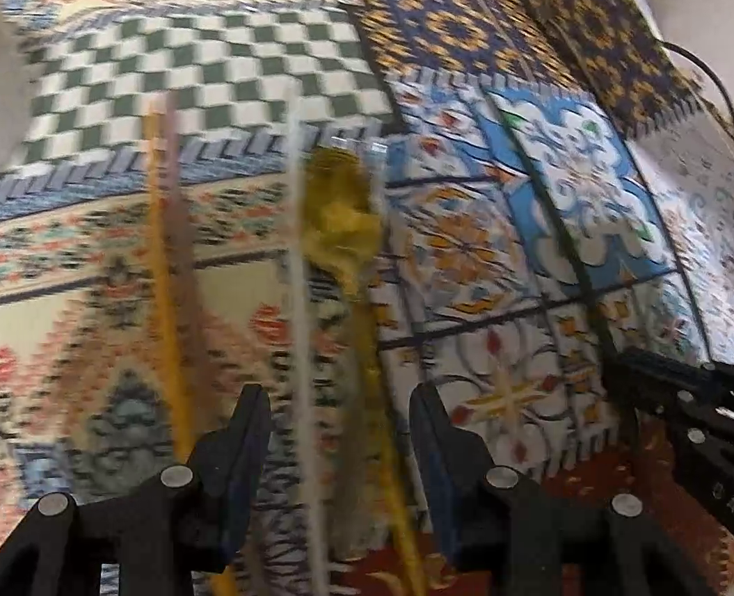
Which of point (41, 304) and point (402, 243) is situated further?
point (402, 243)

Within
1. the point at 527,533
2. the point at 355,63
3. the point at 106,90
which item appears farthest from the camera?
the point at 355,63

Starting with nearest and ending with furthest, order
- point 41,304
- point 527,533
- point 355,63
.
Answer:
point 527,533 < point 41,304 < point 355,63

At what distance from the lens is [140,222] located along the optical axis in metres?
0.148

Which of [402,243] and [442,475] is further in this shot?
[402,243]

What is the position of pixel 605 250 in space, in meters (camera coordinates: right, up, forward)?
(0.132, 0.025, 0.209)

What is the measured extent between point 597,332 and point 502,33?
8.41 inches

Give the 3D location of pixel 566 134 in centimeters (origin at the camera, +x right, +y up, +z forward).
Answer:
(12.6, 10.0, 23.2)

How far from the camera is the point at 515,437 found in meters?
0.164

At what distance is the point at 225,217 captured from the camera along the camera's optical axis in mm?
159

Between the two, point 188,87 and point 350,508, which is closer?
point 350,508

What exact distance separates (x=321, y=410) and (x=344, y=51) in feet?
0.598

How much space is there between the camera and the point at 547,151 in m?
0.216

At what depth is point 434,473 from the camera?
0.287ft

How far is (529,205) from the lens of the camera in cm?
20.2

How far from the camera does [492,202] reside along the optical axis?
0.196m

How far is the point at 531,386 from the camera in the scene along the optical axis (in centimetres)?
17.3

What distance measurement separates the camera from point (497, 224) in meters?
0.193

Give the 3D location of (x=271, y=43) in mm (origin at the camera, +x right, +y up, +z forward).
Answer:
(-49, 135, 193)

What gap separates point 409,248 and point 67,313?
0.139 metres

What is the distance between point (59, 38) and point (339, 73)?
16.7 centimetres

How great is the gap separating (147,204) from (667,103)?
309 millimetres

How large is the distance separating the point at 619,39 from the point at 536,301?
203 mm
